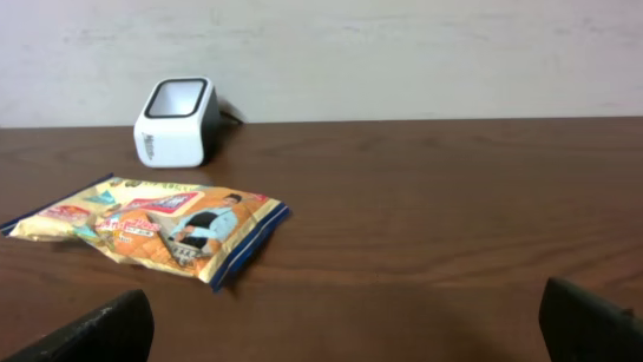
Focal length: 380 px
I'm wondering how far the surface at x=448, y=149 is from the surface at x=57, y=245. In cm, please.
46.2 cm
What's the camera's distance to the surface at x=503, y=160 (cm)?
46.9 cm
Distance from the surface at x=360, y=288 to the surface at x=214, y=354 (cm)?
11.9 cm
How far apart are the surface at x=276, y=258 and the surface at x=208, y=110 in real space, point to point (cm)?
25.7 cm
